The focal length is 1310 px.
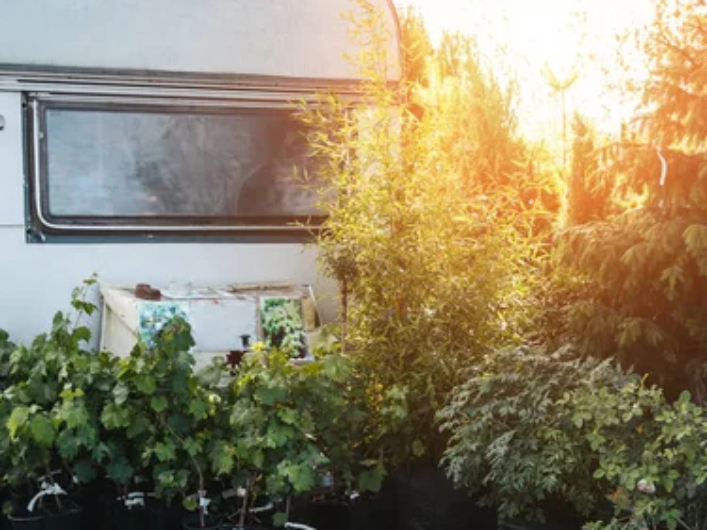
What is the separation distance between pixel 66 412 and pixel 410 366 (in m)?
1.81

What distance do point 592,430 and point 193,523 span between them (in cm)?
199

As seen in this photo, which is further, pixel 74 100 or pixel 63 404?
pixel 74 100

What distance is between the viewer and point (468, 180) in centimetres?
904

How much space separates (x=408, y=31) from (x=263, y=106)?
602 cm

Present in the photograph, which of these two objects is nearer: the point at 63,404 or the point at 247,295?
the point at 63,404

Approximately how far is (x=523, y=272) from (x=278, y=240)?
1555 millimetres

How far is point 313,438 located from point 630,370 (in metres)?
1.62

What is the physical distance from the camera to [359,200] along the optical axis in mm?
7295

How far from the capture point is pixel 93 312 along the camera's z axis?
740 cm

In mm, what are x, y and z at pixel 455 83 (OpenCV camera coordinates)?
(876, -1559, 11246)

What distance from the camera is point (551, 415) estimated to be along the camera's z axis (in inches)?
236

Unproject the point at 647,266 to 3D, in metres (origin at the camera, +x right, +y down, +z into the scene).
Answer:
(1.61, 0.01, 7.10)

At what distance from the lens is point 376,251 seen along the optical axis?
23.2 ft

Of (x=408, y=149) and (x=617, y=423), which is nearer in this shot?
(x=617, y=423)

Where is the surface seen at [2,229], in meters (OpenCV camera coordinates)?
(-1.97, -0.20, 7.47)

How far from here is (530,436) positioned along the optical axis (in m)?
5.98

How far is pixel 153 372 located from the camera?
255 inches

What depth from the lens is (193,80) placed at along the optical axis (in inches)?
311

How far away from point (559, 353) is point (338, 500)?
1.41m

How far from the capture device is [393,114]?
7875 mm
